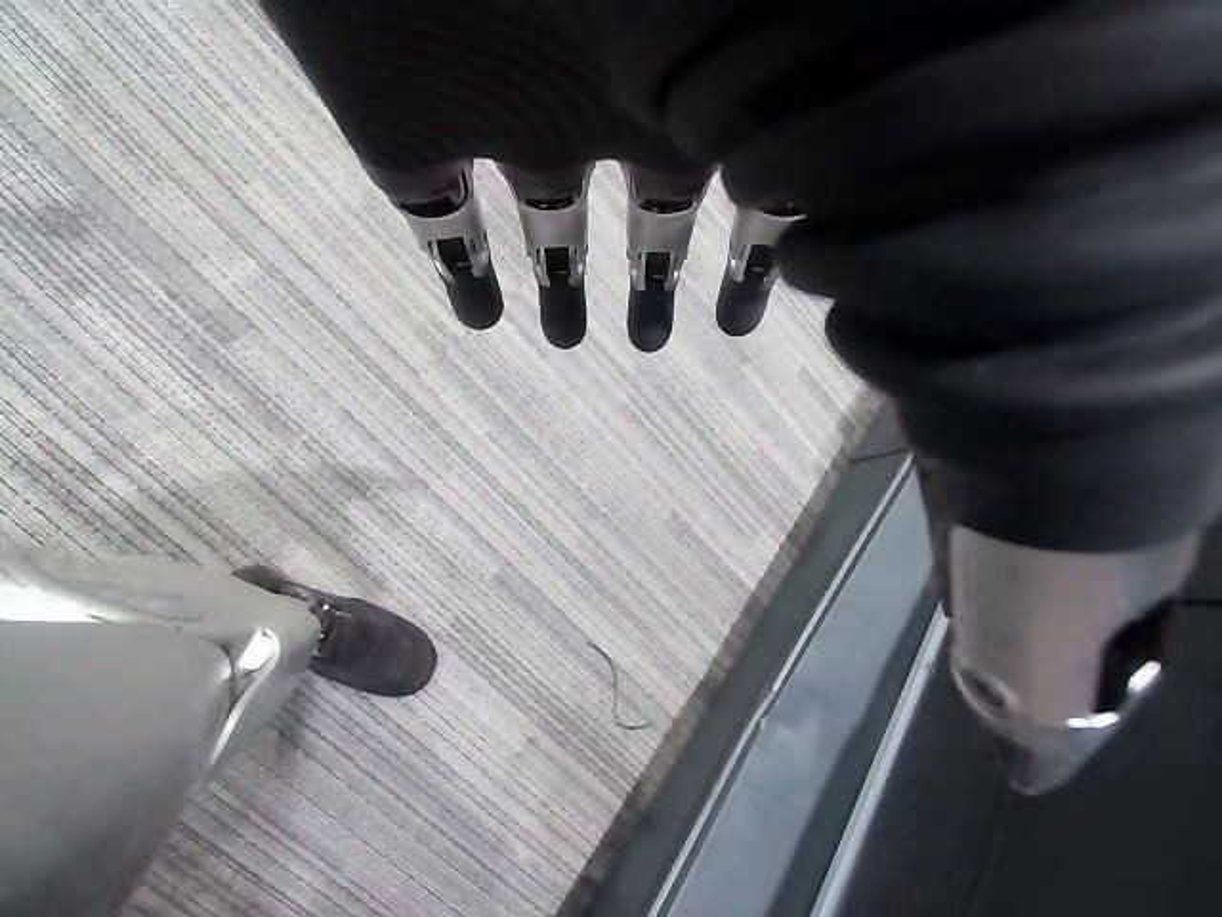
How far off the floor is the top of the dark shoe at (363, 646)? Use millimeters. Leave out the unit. 55
